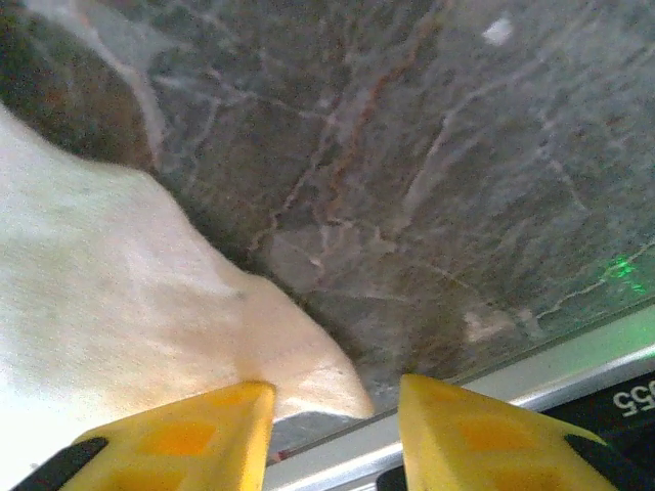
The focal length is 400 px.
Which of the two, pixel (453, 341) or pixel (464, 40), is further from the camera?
Pixel (453, 341).
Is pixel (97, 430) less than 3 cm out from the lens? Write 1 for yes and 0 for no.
0
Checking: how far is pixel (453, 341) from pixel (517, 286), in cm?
Approx. 1.8 cm.
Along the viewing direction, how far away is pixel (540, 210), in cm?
Approx. 6.4 cm.
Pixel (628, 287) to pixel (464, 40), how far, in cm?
Approx. 6.1 cm.
